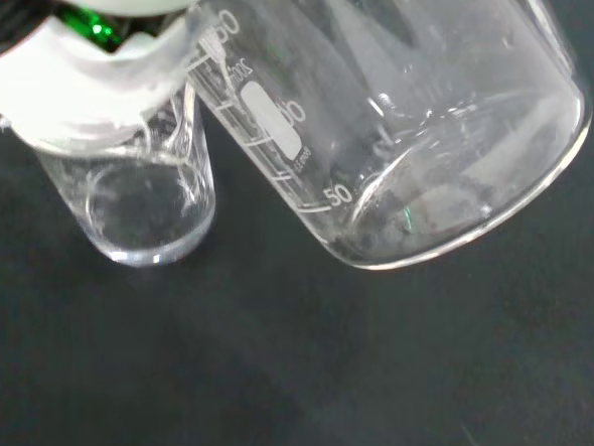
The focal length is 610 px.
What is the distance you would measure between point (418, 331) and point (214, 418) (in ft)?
0.320

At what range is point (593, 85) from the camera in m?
0.353

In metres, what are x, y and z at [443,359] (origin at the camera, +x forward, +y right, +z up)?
(0.275, 0.065, -0.061)

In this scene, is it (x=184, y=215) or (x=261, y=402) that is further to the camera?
(x=184, y=215)

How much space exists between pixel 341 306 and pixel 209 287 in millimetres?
62

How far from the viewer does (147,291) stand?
0.285 metres

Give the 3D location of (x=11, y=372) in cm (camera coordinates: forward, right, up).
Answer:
(26.5, -12.1, -6.3)

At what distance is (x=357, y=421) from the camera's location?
0.261 m

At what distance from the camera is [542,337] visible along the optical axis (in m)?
0.282

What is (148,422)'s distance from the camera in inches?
10.14

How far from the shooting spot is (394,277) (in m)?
0.293

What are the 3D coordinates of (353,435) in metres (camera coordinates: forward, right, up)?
(0.258, 0.024, -0.089)

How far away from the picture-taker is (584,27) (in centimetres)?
37.3

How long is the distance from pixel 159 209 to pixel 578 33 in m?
0.269

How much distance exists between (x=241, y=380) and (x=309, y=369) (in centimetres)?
3.0

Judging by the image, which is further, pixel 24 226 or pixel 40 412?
pixel 24 226

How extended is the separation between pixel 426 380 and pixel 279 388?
0.211 feet

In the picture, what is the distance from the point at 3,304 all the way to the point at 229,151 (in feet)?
0.422

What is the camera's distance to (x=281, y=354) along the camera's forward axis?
27.3cm

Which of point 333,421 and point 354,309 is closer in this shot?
point 333,421

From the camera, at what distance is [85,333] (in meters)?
0.274
